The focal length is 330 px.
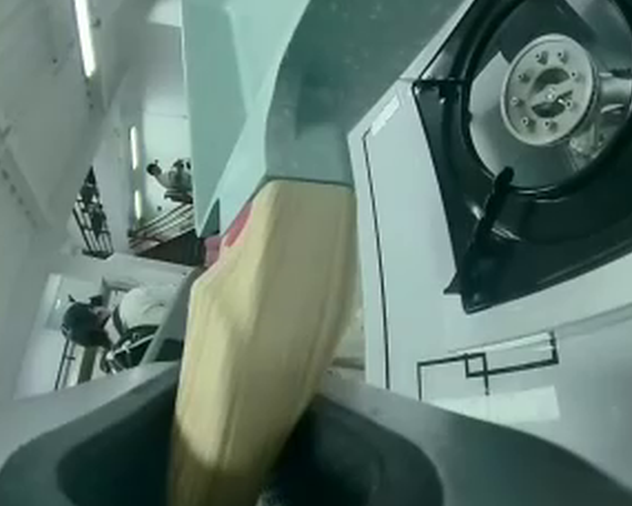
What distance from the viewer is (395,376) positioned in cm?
45.7

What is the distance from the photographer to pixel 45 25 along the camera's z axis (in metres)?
2.16

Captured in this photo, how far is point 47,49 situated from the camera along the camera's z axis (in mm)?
2343

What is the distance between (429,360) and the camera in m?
0.41

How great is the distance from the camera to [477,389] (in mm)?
332
